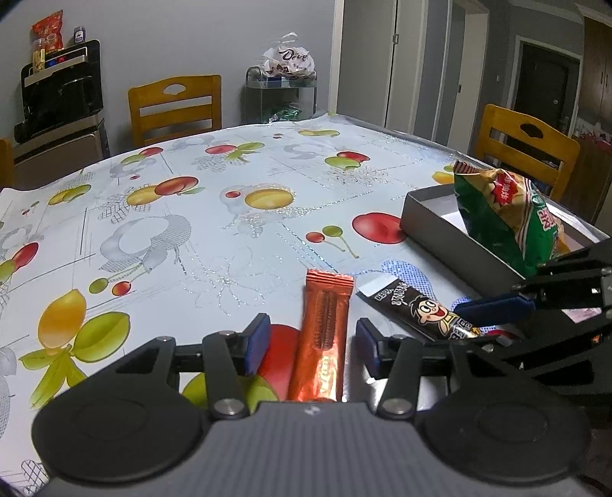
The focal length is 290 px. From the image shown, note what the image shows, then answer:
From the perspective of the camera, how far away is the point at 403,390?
6.6cm

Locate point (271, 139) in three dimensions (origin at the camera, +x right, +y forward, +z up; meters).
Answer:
(-0.075, 0.515, 0.225)

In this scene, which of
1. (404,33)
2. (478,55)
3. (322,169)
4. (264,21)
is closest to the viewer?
(322,169)

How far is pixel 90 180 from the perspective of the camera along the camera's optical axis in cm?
36.9

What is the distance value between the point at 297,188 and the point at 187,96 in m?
1.065

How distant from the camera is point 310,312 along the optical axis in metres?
0.169

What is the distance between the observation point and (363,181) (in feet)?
1.203

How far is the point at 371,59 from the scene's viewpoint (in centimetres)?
206.3

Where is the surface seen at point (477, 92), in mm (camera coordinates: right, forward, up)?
(1893, 2421, 1854)

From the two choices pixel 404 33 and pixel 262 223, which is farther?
pixel 404 33

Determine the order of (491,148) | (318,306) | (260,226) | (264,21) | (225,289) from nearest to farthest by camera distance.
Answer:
(318,306), (225,289), (260,226), (491,148), (264,21)

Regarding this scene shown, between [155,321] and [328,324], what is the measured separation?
116 mm

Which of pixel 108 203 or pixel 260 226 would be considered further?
pixel 108 203

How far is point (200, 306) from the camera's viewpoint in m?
0.183

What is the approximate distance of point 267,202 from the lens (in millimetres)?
306

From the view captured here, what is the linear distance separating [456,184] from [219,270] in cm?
20.1

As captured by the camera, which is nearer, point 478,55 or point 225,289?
point 225,289

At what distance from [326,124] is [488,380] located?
0.668 meters

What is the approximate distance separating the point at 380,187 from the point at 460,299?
7.89 inches

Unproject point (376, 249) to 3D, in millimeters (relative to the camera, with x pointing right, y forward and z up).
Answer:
(57, 244, 5)

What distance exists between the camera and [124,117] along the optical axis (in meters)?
1.001

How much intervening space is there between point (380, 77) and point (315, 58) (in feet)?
3.345

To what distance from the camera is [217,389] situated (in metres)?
0.069
